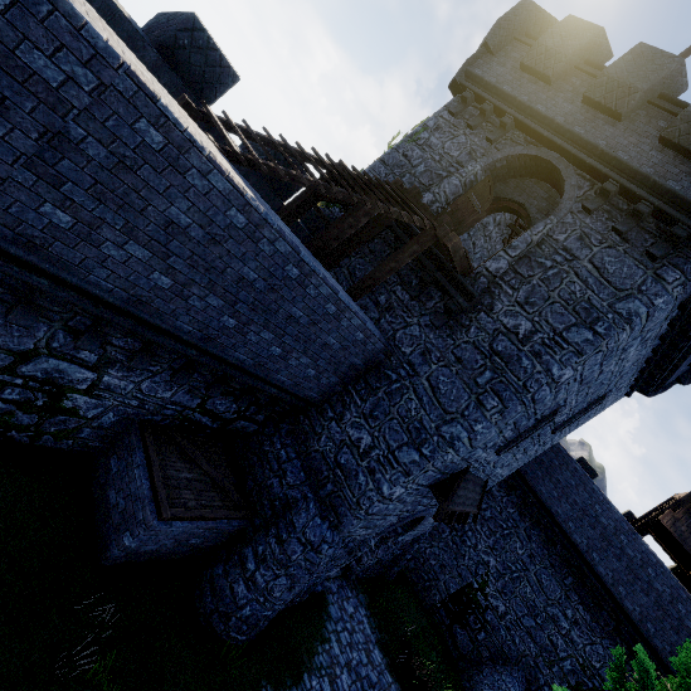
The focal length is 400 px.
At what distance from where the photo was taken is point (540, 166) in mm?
11647

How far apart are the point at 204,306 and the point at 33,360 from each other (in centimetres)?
288

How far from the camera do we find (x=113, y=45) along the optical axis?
13.3 ft

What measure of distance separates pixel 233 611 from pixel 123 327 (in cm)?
682

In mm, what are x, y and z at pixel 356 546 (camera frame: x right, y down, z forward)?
(386, 6337, 12737)

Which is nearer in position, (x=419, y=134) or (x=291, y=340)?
(x=291, y=340)

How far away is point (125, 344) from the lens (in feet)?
24.5

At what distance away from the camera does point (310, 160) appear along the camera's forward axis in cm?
793

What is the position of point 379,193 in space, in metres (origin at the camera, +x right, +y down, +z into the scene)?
(0.75, -3.29, 8.65)

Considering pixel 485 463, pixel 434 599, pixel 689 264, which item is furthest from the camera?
pixel 434 599

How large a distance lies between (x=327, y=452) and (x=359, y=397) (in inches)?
66.8

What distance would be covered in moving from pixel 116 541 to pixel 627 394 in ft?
58.2

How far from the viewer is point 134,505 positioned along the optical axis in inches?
324

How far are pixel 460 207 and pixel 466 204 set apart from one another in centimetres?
21

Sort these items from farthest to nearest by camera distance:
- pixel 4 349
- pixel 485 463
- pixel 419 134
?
1. pixel 419 134
2. pixel 485 463
3. pixel 4 349

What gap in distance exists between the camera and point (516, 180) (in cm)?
1251

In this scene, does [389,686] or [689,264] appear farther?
[389,686]

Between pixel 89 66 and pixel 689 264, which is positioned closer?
pixel 89 66

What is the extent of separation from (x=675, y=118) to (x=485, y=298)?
237 inches

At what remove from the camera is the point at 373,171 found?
46.2ft

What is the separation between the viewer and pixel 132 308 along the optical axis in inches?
249

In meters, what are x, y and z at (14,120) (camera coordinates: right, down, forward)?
(-3.27, -2.24, 4.14)

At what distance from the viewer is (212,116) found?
6.74 m
